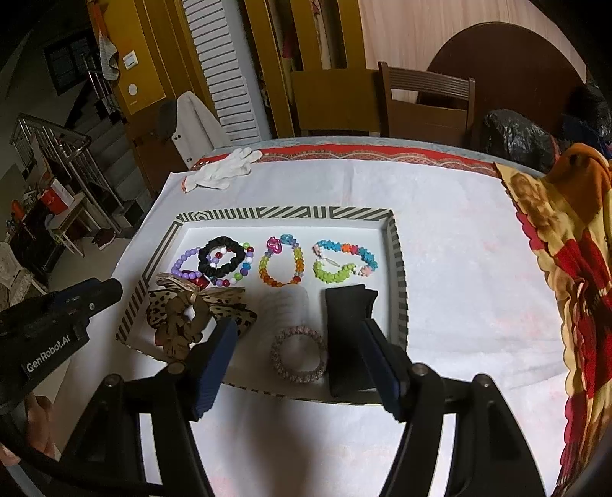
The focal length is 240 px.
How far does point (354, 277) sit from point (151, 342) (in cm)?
27.2

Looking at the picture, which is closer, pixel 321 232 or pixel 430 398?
pixel 430 398

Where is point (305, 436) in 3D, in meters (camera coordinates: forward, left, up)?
(0.174, -0.009, -0.162)

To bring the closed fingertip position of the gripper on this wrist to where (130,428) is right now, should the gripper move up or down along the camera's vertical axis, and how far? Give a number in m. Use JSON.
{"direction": "down", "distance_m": 0.021}

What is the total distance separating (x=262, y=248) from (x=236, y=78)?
929 millimetres

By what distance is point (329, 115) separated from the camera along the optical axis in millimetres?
810

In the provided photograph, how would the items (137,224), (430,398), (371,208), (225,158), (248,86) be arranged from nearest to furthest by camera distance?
(430,398) → (371,208) → (225,158) → (248,86) → (137,224)

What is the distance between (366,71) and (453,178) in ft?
1.986

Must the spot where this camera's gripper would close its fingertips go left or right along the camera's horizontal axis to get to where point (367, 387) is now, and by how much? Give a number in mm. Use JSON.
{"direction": "right", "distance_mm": 61}

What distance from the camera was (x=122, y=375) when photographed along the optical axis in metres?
0.228

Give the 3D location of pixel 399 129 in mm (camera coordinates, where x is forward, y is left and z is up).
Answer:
(702, -384, 486)

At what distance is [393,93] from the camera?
64.1 centimetres

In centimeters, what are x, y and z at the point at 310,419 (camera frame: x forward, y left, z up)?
(18.4, -1.4, -14.9)

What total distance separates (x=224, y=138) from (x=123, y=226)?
64.15 inches

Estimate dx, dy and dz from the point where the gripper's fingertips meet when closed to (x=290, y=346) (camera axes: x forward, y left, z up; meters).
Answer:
(0.066, 0.006, -0.038)

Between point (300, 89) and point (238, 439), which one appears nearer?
point (238, 439)

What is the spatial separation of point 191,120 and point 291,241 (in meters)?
0.858

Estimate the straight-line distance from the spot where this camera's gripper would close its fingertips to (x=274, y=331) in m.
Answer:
0.086

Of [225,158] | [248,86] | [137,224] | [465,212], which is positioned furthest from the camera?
[137,224]

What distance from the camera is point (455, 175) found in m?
0.365

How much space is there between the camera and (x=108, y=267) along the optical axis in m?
1.552

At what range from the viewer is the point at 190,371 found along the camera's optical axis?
74 mm

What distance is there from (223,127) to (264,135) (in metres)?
0.215

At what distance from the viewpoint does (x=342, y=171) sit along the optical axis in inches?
16.11

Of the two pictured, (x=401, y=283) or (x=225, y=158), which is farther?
(x=225, y=158)

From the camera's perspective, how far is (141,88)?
70.6cm

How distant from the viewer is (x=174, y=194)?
1.557ft
